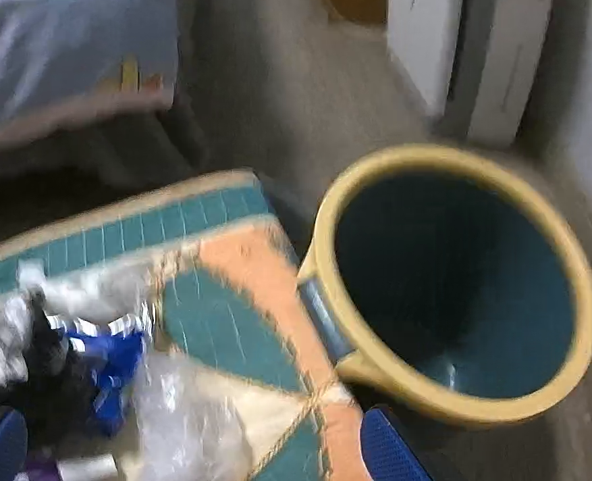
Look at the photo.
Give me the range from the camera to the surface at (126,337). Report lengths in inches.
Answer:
10.1 inches
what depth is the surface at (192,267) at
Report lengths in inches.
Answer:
13.2 inches
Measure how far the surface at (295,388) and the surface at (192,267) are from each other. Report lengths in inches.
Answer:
5.2 inches
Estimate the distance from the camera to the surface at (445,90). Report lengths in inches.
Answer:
30.9 inches
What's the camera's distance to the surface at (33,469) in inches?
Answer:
7.5 inches
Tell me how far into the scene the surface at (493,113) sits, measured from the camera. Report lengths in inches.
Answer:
32.2 inches
